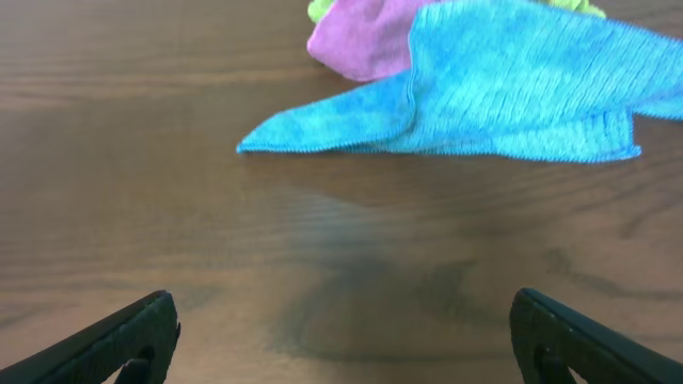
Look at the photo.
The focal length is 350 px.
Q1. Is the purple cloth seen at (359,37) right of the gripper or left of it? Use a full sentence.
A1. Measured against the claw, the purple cloth seen at (359,37) lies right.

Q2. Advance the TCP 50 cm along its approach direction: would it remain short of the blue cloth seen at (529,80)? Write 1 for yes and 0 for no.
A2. 0

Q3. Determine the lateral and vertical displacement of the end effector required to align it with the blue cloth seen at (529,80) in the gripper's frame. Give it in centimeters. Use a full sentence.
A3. Aligning the claw with the blue cloth seen at (529,80) in gripper coordinates takes 14.6 cm to the right and 3.8 cm up.

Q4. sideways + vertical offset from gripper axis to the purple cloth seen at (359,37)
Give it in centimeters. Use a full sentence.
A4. The in-plane displacement from the gripper axis to the purple cloth seen at (359,37) amounts to 1.5 cm to the right and 6.7 cm up.

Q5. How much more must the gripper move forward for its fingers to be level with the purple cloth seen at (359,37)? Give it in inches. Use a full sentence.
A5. In the pointing direction, the distance still to close between the jaws and the purple cloth seen at (359,37) is 9.4 in.

